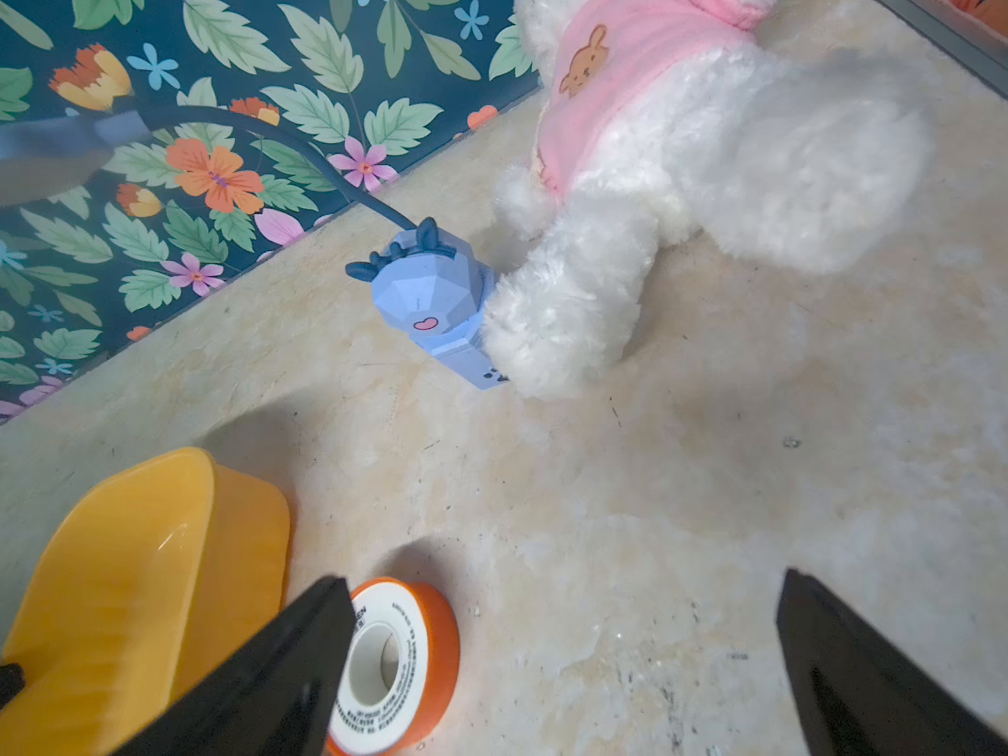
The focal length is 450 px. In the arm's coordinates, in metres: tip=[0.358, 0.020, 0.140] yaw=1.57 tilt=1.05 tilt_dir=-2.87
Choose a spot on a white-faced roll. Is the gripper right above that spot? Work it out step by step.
White-faced roll: at (398, 662)
Where the gripper would land: (673, 615)
Gap right in the picture ≈ -0.141 m
Gap up in the picture ≈ -0.021 m
Picture right, in the arm's axes = (cos(yaw), sin(yaw)) = (cos(1.57), sin(1.57)) = (0.001, 1.000)
Picture up, in the arm's axes = (-sin(yaw), cos(yaw)) = (-1.000, 0.001)
Move = gap right * picture right + gap up * picture up = -0.141 * (0.001, 1.000) + (-0.021) * (-1.000, 0.001) = (0.021, -0.141) m
Goal = tip + move = (0.358, 0.020) + (0.021, -0.141) = (0.379, -0.121) m
Length of the move = sqrt(0.021^2 + (-0.141)^2) = 0.143 m
Lined up (within 0.02 m)? 0.143 >= 0.02, so no
